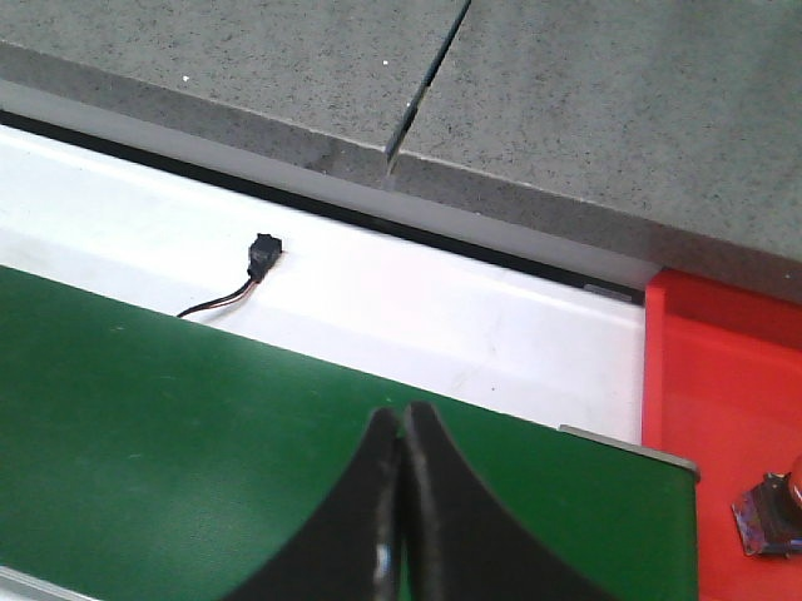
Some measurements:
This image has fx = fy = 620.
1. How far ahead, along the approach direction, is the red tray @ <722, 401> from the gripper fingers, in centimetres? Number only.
29.7
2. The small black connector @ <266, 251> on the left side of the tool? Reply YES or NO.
YES
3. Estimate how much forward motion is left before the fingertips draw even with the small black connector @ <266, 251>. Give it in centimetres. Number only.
36.8
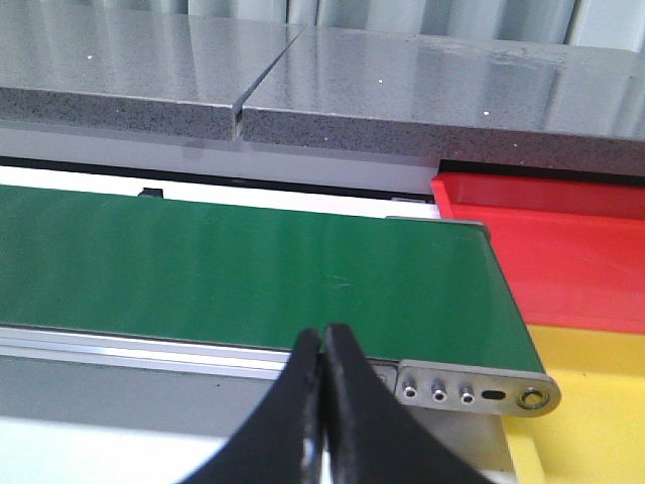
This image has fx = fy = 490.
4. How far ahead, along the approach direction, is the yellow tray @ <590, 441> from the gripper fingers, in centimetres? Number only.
13.8
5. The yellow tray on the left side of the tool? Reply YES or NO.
NO
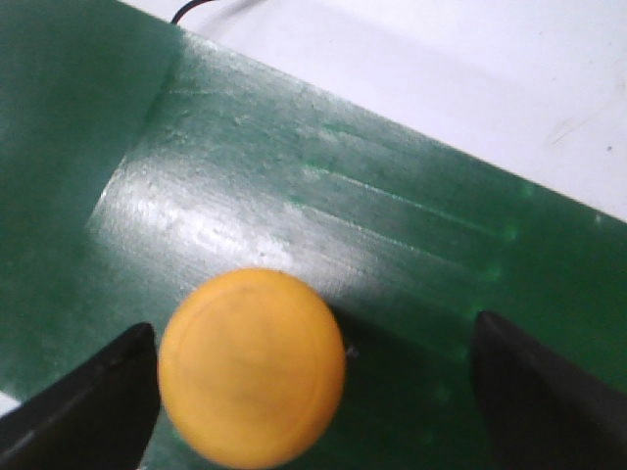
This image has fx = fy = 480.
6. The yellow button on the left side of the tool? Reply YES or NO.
YES
